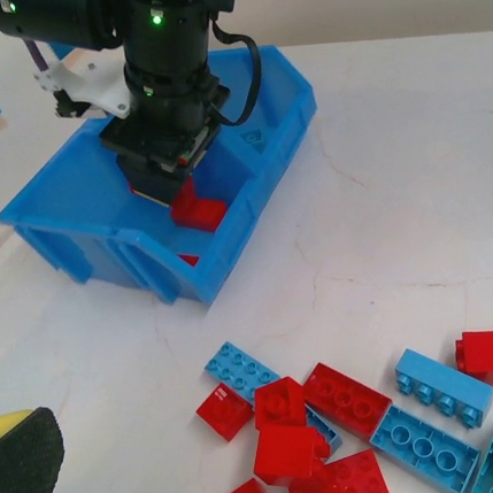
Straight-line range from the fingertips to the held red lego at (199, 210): 44.6 cm.
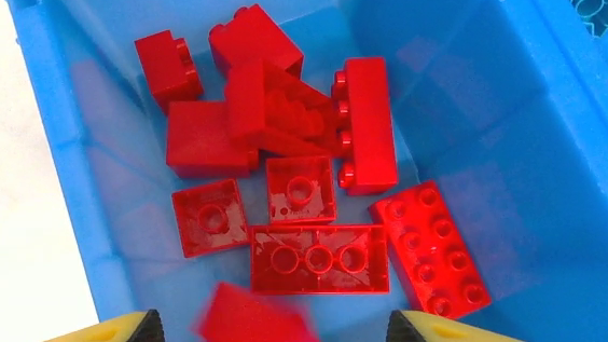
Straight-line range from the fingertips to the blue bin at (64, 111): 8.7 cm.
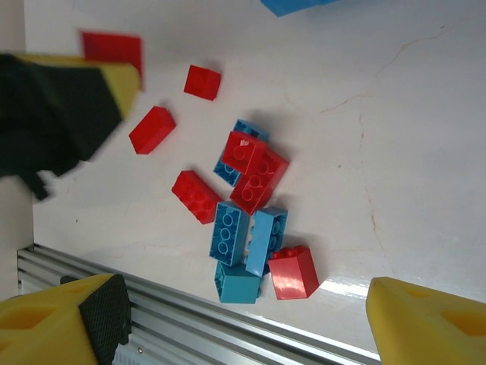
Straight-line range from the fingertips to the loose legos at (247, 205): 21.3 cm.
